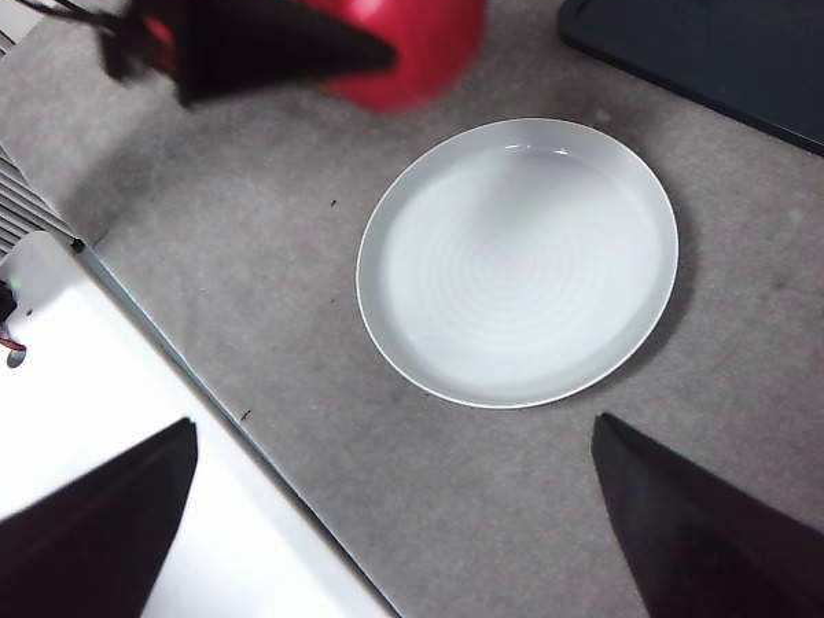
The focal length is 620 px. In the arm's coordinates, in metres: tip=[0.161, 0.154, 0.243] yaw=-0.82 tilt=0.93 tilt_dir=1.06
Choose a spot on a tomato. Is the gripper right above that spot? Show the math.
Tomato: at (407, 21)
Going straight down, the gripper lands at: (565, 551)
Gap right in the picture ≈ -0.011 m
Gap up in the picture ≈ 0.169 m
Picture right, in the arm's axes = (cos(yaw), sin(yaw)) = (cos(-0.82), sin(-0.82)) = (0.682, -0.731)
Picture up, in the arm's axes = (-sin(yaw), cos(yaw)) = (0.731, 0.682)
Move = gap right × picture right + gap up × picture up = -0.011 × (0.682, -0.731) + 0.169 × (0.731, 0.682) = (0.116, 0.123) m
New position = tip + move = (0.161, 0.154) + (0.116, 0.123) = (0.277, 0.277) m
Distance to move = √(0.116² + 0.123²) = 0.169 m
Lined up (within 0.02 m)? 0.169 ≥ 0.02, so no
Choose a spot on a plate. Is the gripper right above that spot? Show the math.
Plate: at (398, 330)
Going straight down, the gripper lands at: (565, 551)
Gap right in the picture ≈ -0.081 m
Gap up in the picture ≈ 0.125 m
Picture right, in the arm's axes = (cos(yaw), sin(yaw)) = (cos(-0.82), sin(-0.82)) = (0.682, -0.731)
Picture up, in the arm's axes = (-sin(yaw), cos(yaw)) = (0.731, 0.682)
Move = gap right × picture right + gap up × picture up = -0.081 × (0.682, -0.731) + 0.125 × (0.731, 0.682) = (0.036, 0.144) m
New position = tip + move = (0.161, 0.154) + (0.036, 0.144) = (0.197, 0.298) m
Distance to move = √(0.036² + 0.144²) = 0.148 m
Lined up (within 0.02 m)? 0.148 ≥ 0.02, so no
